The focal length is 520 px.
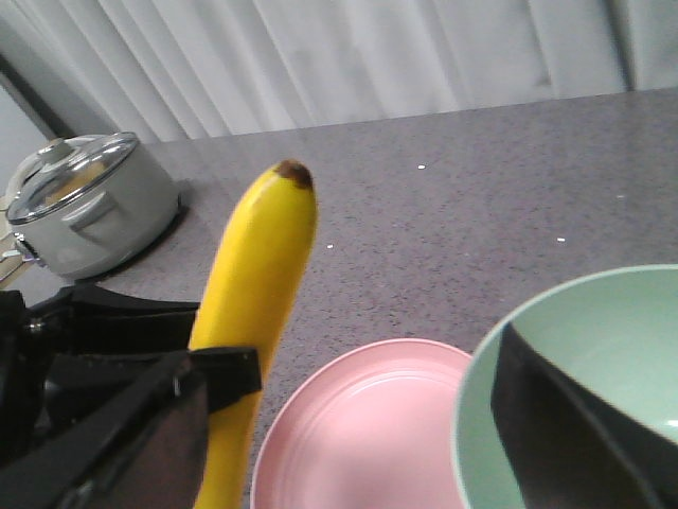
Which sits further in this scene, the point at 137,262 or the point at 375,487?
the point at 137,262

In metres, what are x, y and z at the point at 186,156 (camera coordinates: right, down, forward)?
(-0.323, -0.186, 1.137)

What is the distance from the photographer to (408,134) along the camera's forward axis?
0.779 m

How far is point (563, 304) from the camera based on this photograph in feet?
1.033

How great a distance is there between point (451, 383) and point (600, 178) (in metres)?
0.277

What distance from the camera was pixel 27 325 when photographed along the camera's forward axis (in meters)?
0.231

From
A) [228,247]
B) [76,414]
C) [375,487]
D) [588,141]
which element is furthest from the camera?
[588,141]

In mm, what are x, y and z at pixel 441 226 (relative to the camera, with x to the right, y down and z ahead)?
(116, -17, 573)

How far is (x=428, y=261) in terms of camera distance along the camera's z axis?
0.537 m

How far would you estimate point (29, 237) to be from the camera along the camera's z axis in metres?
0.786

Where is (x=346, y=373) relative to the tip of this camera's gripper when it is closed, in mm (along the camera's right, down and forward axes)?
(6, 79, 325)

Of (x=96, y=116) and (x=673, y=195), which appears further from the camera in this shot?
(x=96, y=116)

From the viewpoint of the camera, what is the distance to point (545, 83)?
0.668 meters

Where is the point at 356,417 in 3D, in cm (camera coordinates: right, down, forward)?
(1.7, 14.0, 41.9)

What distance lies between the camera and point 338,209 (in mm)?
695

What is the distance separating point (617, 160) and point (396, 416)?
349 mm

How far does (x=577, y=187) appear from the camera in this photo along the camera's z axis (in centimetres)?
53.0

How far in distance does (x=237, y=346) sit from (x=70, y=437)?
0.130 m

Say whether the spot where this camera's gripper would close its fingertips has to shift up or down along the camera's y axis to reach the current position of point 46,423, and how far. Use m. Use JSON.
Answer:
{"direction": "down", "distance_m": 0.037}

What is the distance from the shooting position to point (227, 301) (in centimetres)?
20.7

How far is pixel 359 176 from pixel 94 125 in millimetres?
1025

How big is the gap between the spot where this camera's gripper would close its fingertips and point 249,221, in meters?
0.105

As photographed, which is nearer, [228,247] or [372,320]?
[228,247]

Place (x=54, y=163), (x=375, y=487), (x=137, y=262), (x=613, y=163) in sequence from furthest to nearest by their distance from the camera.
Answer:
(x=54, y=163) > (x=137, y=262) > (x=613, y=163) > (x=375, y=487)

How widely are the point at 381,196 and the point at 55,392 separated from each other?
52.9 cm

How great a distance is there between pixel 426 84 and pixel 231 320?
64.3cm

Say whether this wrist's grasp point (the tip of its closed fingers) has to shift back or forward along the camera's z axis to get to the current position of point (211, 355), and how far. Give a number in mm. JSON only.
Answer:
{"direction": "forward", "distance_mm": 79}
